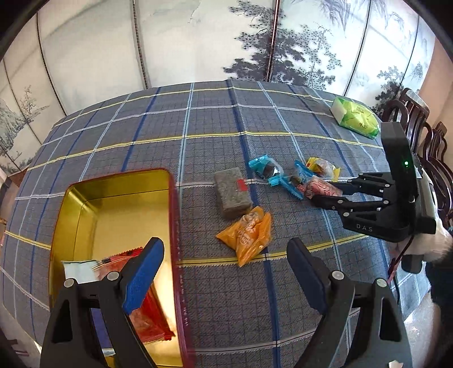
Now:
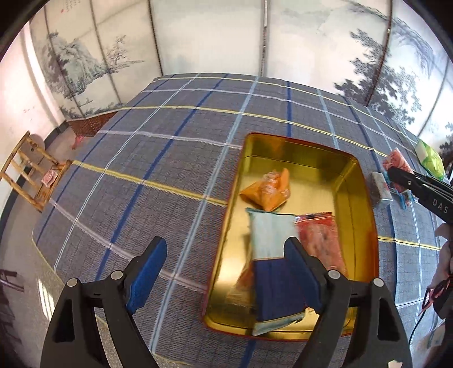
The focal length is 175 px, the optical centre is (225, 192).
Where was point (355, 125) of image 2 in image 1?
[226, 111]
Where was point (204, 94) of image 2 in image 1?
[76, 137]
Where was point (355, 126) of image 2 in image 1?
[226, 111]
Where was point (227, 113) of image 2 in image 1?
[85, 154]
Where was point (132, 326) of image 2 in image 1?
on the gripper
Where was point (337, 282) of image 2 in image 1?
on the gripper
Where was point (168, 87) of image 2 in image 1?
[57, 136]
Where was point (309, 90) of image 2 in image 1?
[180, 89]
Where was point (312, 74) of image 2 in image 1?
[196, 66]
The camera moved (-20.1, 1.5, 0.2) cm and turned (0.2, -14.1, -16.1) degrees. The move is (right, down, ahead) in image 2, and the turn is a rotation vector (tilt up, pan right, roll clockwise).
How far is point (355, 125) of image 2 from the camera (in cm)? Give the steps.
Match in image 1: (226, 111)
Lens distortion: too large to triangulate
Estimated depth ~ 33.7 cm
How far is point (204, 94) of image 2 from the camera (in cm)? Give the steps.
Match in image 1: (76, 137)
Lens distortion: too large to triangulate
Estimated depth ~ 40.6 cm
